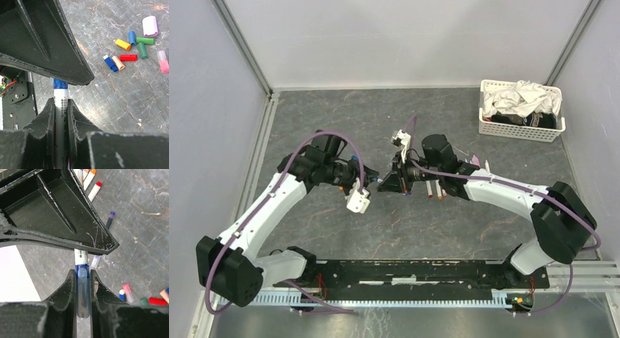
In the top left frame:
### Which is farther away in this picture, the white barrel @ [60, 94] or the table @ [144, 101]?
The table is the more distant one.

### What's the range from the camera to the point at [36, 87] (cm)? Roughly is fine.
Depth: 39 cm.

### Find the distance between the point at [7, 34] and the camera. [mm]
99 mm.

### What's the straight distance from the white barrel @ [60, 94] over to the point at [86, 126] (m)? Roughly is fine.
I get 0.04 m.

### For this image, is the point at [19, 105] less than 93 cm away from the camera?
yes

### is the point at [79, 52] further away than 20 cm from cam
no

